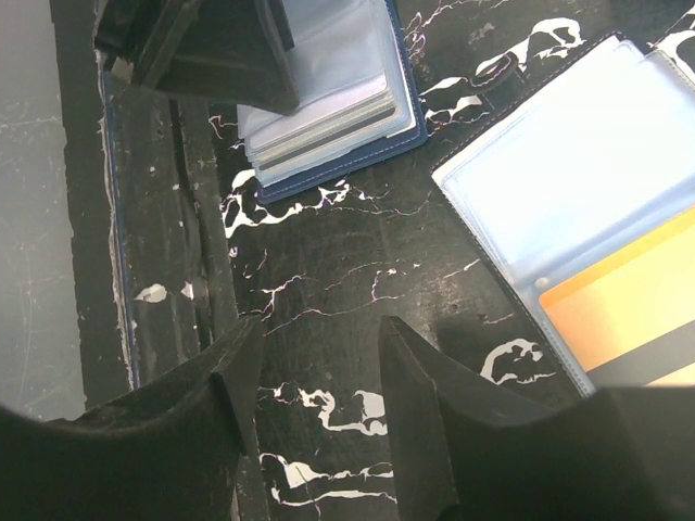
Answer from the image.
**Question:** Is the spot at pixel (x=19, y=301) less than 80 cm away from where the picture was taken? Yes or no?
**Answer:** Yes

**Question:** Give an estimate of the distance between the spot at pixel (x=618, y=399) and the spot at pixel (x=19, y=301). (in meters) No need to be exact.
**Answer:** About 0.47 m

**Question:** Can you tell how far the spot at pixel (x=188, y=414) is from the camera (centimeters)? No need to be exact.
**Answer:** About 7 cm

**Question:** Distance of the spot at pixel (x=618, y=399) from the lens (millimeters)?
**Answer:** About 37 mm

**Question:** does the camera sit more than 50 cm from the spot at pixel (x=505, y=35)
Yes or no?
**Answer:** No

